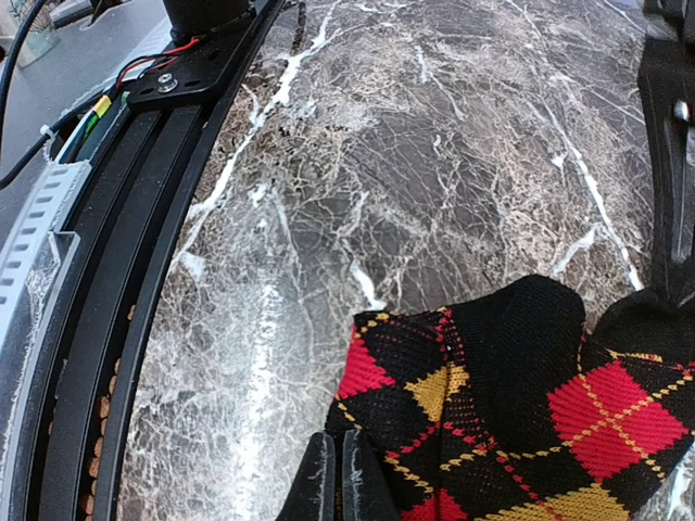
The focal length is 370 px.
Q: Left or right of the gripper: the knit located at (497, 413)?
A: right
